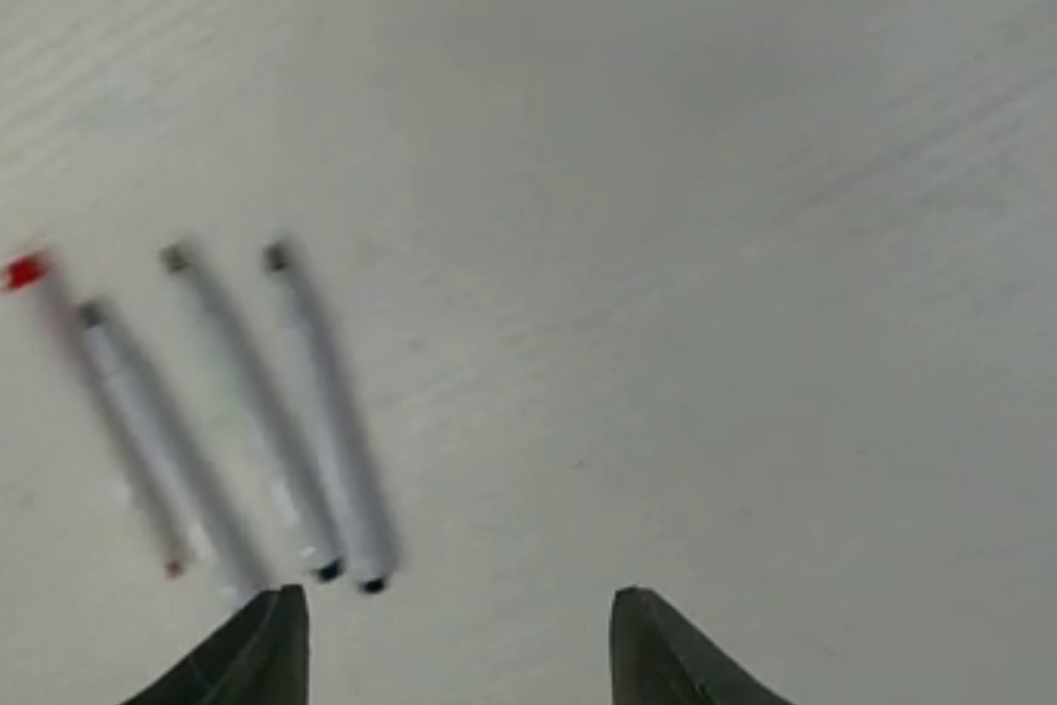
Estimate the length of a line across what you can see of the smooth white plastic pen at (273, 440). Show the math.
Real size ≈ 8.7 cm
Edge pixels: (183, 246), (336, 574)
Apparent size = √((336 − 183)² + (574 − 246)²) = 362 px
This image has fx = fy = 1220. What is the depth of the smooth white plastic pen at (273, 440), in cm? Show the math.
Depth = focal length × real size ÷ apparent size = 1220 × 8.7 ÷ 362 = 29.3 cm
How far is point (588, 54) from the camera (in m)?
0.23
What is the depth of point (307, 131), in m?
0.25
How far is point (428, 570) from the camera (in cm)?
29.3
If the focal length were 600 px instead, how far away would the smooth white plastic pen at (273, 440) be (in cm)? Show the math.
Depth = focal length × real size ÷ apparent size = 600 × 8.7 ÷ 362 = 14.4 cm
